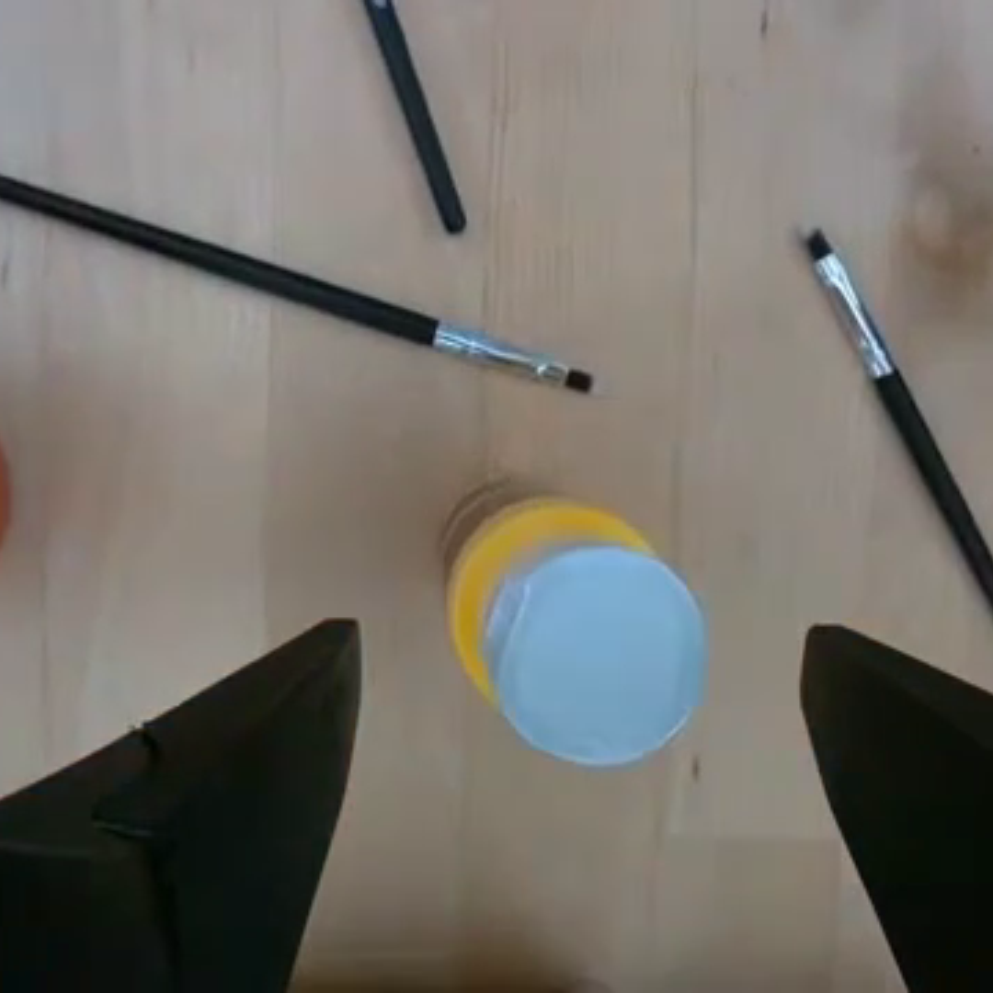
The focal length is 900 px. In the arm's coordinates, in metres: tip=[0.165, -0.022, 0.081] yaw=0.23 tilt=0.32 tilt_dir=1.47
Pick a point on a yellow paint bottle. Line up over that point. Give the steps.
Yellow paint bottle: pixel (569, 633)
Going straight down, the gripper lands at: (579, 660)
Error right in the picture ~ -0.001 m
Error up in the picture ~ 0.003 m
Picture right, in the arm's axes = (cos(yaw), sin(yaw)) = (cos(0.23), sin(0.23)) = (0.974, 0.228)
Picture up, in the arm's axes = (-sin(yaw), cos(yaw)) = (-0.228, 0.974)
Move = error right * picture right + error up * picture up = -0.001 * (0.974, 0.228) + 0.003 * (-0.228, 0.974) = (-0.002, 0.003) m
Target = tip + move = (0.165, -0.022) + (-0.002, 0.003) = (0.163, -0.019) m
Distance to move = sqrt((-0.002)**2 + 0.003**2) = 0.004 m
Lined up before the move (within 0.02 m)? 0.004 < 0.02, so yes
